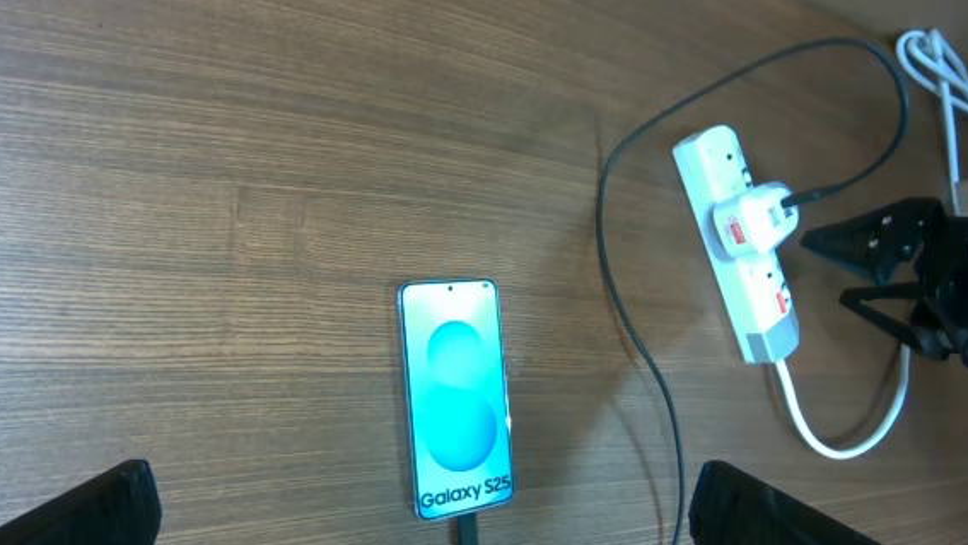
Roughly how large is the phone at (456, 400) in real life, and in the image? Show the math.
Real size ≈ 14.5 cm
Edge pixels: (447, 281), (466, 511)
Apparent size = √((466 - 447)² + (511 - 281)²) = 231 px
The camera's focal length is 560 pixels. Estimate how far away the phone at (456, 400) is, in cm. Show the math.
Depth = focal length · real size / apparent size = 560 · 14.5 / 231 = 35.2 cm
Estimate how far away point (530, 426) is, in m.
0.383
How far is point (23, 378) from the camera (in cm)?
25.9
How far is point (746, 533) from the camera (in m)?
0.080
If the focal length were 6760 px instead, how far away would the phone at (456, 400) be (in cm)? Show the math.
Depth = focal length · real size / apparent size = 6760 · 14.5 / 231 = 424.3 cm
